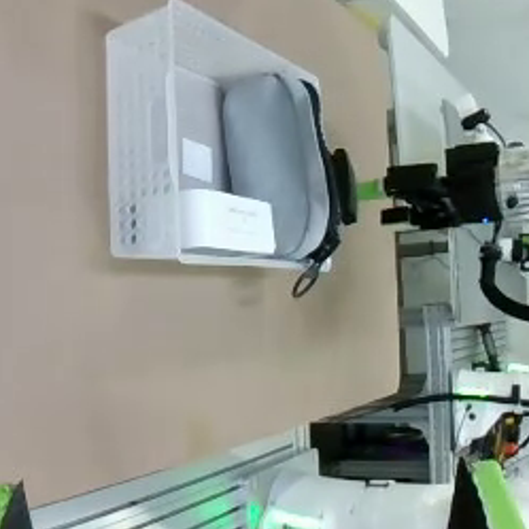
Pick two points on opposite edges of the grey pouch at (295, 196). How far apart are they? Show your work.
Physical size ~ 20.2 cm
Edges: (251, 77), (321, 264)
Size in the image = sqrt((321 - 251)**2 + (264 - 77)**2) = 200 px
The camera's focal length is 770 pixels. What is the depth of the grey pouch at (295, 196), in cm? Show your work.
Depth = focal length * physical size / size in the image = 770 * 20.2 / 200 = 77.8 cm
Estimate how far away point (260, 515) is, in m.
1.065
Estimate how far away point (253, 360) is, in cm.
80.7
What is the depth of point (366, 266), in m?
1.093
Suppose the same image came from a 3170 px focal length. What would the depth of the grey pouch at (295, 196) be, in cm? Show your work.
Depth = focal length * physical size / size in the image = 3170 * 20.2 / 200 = 320.2 cm
